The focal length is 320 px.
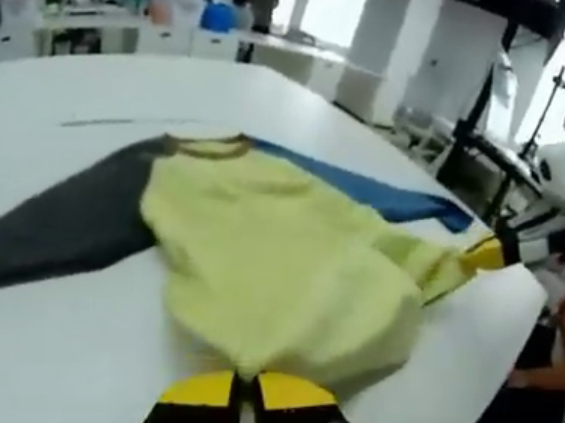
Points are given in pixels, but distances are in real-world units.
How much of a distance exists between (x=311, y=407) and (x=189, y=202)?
9.69 inches

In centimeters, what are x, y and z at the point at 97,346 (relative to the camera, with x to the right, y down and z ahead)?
(-12.3, 9.0, 17.4)

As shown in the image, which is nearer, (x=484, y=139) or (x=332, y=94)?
(x=484, y=139)

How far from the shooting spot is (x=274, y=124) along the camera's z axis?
0.613 meters

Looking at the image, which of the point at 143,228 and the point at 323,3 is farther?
the point at 323,3

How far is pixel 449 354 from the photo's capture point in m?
0.266

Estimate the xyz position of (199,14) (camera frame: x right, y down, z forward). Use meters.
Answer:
(-0.581, -1.536, 2.066)

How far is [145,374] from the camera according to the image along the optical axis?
174 millimetres

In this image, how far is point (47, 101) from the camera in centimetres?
44.6

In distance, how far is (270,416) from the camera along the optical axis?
0.079 meters

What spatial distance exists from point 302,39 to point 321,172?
4183 mm

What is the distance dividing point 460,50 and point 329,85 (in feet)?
7.942

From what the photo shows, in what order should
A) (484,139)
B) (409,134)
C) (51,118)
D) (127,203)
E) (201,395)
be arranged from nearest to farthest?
1. (201,395)
2. (127,203)
3. (51,118)
4. (484,139)
5. (409,134)

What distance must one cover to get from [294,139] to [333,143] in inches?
3.77

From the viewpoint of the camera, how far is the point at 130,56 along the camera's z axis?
33.17 inches

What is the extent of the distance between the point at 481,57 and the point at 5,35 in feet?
16.943

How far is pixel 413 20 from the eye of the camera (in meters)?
3.281

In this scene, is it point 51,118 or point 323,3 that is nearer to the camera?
point 51,118

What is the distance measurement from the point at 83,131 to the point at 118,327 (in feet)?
1.081

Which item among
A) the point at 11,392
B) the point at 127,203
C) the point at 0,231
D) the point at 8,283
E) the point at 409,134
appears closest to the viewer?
the point at 11,392

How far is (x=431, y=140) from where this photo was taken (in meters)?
2.487

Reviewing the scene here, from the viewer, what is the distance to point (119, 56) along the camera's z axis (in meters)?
0.824

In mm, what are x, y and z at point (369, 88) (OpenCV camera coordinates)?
(1105, -1530, 3663)
